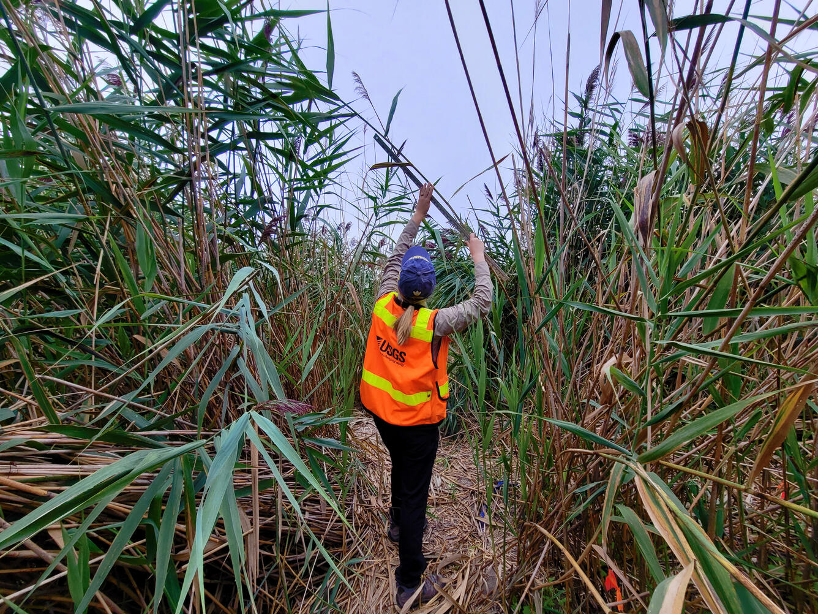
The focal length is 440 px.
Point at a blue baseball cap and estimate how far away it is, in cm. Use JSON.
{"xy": [416, 274], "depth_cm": 195.2}
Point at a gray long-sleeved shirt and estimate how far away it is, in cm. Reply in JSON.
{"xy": [445, 314], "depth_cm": 193.4}
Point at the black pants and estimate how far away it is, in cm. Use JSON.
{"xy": [411, 490], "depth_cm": 193.0}
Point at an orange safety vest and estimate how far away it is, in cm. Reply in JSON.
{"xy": [403, 367], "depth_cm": 192.4}
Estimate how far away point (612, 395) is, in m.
1.207
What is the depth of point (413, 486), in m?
1.937
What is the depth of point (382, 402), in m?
1.940
